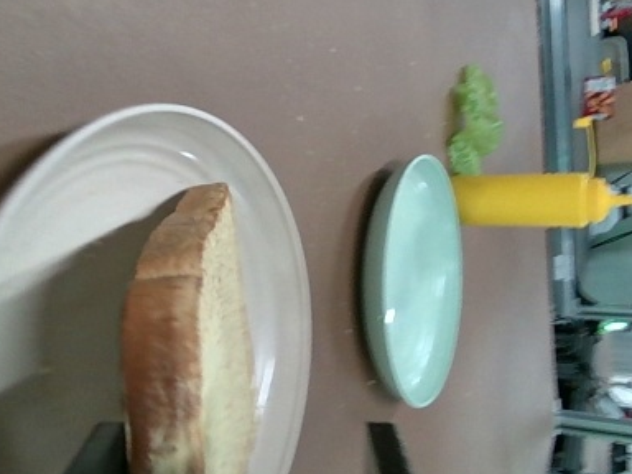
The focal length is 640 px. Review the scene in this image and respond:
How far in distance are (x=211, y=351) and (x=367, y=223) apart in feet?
1.092

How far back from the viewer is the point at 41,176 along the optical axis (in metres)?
0.196

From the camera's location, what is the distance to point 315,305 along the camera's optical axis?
1.344ft

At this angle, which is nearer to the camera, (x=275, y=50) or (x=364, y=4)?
(x=275, y=50)

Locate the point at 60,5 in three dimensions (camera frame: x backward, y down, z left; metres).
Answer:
(-0.224, -0.084, 0.093)

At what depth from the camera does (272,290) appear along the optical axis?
332mm

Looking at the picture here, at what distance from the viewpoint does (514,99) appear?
43.49 inches

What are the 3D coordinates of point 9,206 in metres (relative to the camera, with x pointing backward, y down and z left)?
(-0.186, -0.009, 0.092)

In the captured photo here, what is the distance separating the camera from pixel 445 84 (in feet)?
2.255

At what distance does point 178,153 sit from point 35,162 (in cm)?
6.6

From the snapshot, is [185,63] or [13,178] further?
[185,63]

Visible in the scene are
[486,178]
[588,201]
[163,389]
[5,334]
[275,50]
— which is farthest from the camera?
[486,178]

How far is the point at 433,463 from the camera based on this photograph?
0.654 meters

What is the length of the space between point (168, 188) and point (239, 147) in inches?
1.56

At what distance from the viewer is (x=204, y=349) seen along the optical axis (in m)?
0.158

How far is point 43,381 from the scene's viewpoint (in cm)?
21.0

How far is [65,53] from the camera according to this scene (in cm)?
22.6

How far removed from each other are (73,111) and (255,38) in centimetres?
14.1

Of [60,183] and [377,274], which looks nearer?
[60,183]

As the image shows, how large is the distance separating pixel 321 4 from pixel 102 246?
25.5 cm

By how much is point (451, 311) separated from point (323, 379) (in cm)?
23.4

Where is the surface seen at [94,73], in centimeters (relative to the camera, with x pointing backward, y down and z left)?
(-23.9, -6.3, 8.5)

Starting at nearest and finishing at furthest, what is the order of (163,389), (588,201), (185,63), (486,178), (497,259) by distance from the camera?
(163,389), (185,63), (588,201), (486,178), (497,259)
